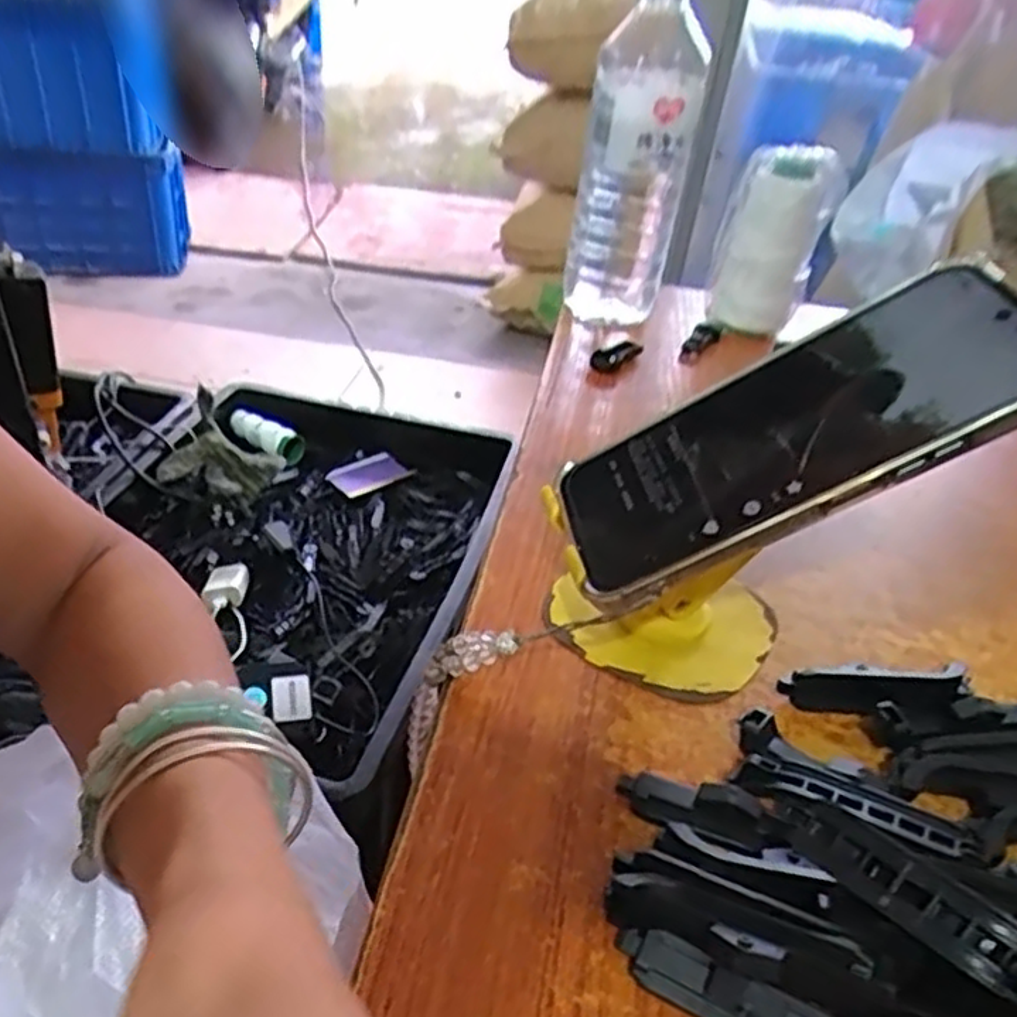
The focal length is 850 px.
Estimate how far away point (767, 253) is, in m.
0.55
